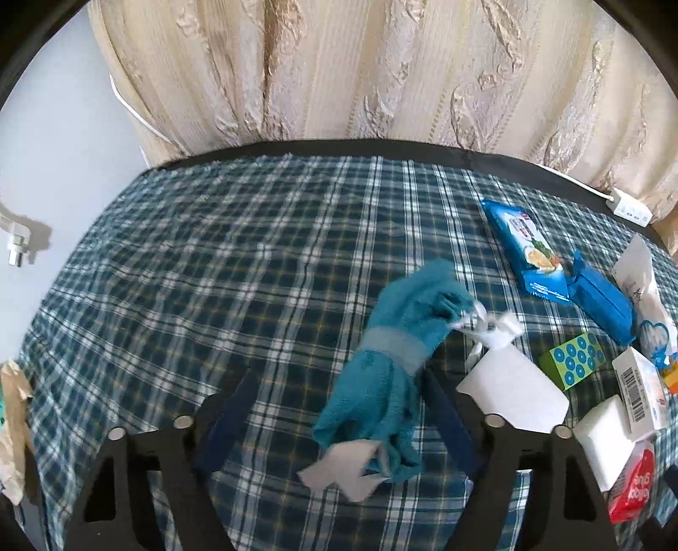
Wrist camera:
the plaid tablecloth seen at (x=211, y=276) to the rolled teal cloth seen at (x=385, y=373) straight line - 15.4 cm.
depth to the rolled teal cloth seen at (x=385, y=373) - 9.7 cm.
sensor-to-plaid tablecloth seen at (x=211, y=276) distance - 18.5 cm.
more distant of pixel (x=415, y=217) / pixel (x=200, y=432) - Pixel (x=415, y=217).
